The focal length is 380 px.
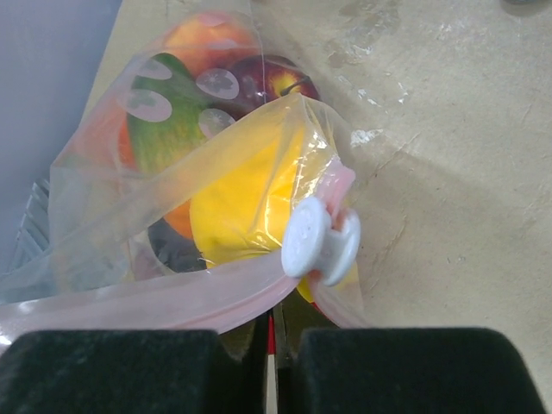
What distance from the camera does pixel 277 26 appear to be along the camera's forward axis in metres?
0.312

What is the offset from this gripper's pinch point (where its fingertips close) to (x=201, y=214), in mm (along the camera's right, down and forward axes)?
(-31, -25, 20)

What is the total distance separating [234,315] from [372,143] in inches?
8.19

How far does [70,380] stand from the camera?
3.1 centimetres

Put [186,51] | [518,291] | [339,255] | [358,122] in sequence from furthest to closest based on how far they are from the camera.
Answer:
[358,122], [186,51], [518,291], [339,255]

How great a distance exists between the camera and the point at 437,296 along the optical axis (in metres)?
0.247

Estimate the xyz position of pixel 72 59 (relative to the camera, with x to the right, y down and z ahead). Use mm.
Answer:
(-241, -174, 441)

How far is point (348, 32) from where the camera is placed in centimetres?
28.0

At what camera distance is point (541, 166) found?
8.61 inches

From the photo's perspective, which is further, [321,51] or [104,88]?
[104,88]

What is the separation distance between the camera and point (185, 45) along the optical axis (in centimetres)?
25.5

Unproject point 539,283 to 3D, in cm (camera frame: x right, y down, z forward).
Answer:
(15.5, 4.5, 21.8)

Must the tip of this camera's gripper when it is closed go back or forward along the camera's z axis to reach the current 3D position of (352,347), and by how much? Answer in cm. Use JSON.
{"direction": "back", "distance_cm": 11.4}

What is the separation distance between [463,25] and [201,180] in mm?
199

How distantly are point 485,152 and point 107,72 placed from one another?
0.398 m

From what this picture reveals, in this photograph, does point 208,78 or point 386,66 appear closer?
point 208,78

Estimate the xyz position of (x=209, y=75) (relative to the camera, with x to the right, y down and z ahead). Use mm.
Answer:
(-42, -82, 235)

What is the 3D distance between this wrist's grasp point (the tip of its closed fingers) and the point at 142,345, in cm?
11.6

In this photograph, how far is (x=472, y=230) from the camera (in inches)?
9.33

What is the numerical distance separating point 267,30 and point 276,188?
213 millimetres

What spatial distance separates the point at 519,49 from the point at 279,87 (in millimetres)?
147

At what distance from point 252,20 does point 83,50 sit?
24.8 cm

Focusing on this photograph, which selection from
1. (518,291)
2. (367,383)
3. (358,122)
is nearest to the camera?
(367,383)

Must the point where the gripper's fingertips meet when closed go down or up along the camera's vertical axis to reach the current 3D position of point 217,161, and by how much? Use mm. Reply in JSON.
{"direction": "up", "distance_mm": 49}

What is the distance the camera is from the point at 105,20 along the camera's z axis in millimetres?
438

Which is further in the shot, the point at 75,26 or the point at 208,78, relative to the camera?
the point at 75,26

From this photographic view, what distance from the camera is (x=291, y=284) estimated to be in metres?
0.113
